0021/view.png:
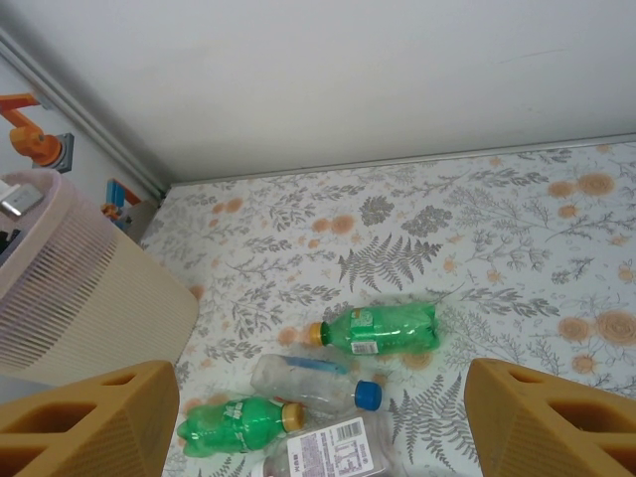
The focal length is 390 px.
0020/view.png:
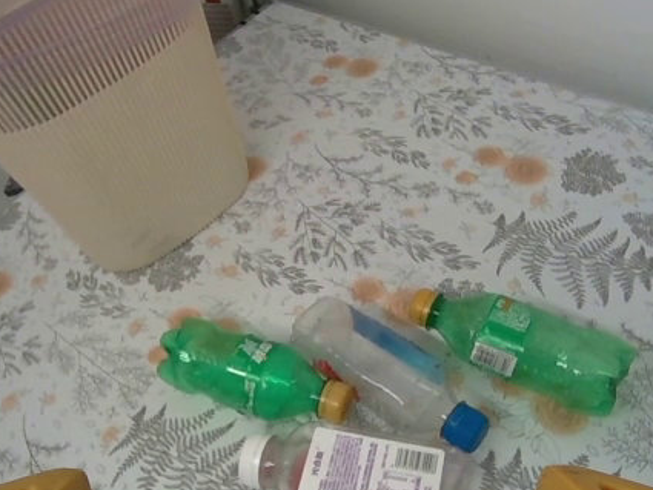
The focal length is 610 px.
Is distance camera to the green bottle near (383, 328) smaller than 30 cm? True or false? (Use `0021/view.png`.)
false
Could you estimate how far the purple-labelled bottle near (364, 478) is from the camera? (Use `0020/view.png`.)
I'd say 40.0 cm.
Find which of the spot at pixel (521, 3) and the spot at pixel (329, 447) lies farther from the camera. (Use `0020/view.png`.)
Farther: the spot at pixel (521, 3)
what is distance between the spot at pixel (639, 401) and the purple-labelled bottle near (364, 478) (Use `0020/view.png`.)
About 21.1 cm.
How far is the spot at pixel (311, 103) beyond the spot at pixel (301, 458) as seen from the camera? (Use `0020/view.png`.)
32.4 cm behind.
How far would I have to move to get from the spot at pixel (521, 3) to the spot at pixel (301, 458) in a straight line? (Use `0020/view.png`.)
Somewhere around 55.7 cm.
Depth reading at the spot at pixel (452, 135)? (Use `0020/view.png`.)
Around 65.6 cm.
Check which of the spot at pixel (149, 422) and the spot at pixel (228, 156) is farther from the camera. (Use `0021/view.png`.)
The spot at pixel (228, 156), it's more distant.
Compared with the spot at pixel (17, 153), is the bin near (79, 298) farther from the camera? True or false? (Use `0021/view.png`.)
false
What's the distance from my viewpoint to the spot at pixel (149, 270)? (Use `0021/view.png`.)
Maybe 58.3 cm.
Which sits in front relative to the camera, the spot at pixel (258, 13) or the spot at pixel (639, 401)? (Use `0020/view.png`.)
The spot at pixel (639, 401) is nearer the lens.
